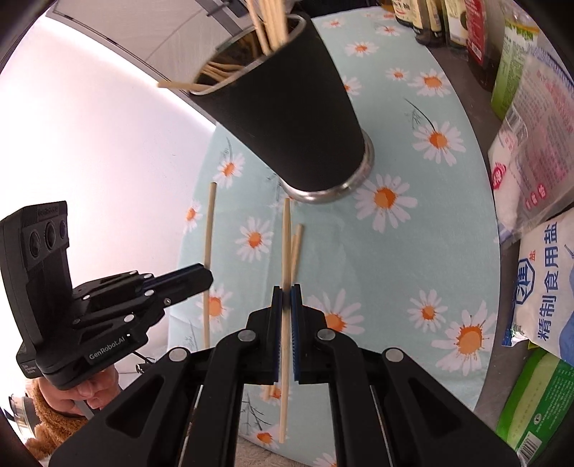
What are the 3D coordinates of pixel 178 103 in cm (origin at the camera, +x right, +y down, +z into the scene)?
(-79.9, -101.1, 128.0)

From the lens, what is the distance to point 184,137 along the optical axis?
1402mm

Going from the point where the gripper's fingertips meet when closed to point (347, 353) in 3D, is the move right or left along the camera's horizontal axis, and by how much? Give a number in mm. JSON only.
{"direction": "right", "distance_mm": 21}

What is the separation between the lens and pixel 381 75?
23.1 centimetres

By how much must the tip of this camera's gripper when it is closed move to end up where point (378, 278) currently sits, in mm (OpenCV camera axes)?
(83, 0, 56)

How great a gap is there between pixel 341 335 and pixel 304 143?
0.133 meters

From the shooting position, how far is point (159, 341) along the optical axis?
3.857 ft

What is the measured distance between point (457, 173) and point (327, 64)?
0.161m

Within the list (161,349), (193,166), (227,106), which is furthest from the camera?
(193,166)

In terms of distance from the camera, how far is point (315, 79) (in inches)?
4.41

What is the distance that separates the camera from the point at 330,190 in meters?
0.220

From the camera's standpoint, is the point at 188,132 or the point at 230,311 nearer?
the point at 230,311

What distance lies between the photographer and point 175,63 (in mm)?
929

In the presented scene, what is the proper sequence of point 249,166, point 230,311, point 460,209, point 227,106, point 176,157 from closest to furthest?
point 227,106, point 460,209, point 230,311, point 249,166, point 176,157

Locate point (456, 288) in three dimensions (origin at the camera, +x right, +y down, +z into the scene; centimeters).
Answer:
(14.9, 4.3, 14.5)

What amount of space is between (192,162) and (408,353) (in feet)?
5.612

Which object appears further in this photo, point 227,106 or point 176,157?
point 176,157

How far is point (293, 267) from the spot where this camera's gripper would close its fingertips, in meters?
0.101

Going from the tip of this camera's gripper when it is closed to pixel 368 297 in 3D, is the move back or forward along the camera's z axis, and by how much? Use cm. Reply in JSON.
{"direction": "forward", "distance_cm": 5.6}

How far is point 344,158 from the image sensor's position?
186 mm

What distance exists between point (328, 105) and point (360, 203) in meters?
0.107

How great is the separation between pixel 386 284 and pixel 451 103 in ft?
0.766

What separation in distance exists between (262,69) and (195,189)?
30.0cm

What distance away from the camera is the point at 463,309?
0.137 m

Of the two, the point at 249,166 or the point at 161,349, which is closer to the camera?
the point at 249,166

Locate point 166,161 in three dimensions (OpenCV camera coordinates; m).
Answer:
(-0.821, -0.534, 1.306)

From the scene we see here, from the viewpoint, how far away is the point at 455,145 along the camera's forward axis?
0.167 m
